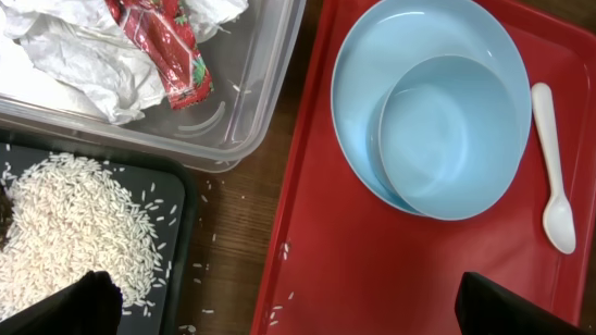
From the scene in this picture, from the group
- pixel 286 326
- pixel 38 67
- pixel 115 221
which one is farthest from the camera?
pixel 286 326

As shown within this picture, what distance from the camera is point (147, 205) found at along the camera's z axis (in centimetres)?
25.0

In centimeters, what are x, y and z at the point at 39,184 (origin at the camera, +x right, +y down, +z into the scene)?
(-17.4, 1.1, 23.1)

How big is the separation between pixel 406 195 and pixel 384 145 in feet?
0.150

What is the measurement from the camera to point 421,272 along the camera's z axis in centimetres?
30.6

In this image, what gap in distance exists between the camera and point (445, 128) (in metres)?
0.309

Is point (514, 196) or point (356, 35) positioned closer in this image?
point (356, 35)

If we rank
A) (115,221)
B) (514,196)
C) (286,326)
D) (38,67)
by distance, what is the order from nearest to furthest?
1. (38,67)
2. (115,221)
3. (286,326)
4. (514,196)

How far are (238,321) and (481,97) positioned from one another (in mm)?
261

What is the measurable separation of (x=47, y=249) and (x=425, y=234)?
0.290 metres

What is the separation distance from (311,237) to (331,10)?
185 millimetres

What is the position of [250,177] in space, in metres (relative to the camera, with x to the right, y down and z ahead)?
(-0.037, 0.008, 0.273)

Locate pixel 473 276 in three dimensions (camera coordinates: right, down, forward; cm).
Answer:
(4.4, 2.8, 9.0)

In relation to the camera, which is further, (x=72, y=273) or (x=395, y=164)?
(x=395, y=164)

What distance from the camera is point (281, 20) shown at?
182mm

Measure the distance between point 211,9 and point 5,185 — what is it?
0.182 metres

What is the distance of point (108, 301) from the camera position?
0.089 m

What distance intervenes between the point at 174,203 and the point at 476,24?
0.292 metres

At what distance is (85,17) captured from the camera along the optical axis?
220 millimetres

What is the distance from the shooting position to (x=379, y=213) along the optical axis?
29.8 centimetres

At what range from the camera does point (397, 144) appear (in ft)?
0.974

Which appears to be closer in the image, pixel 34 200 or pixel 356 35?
pixel 34 200

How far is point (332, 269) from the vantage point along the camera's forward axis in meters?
0.286
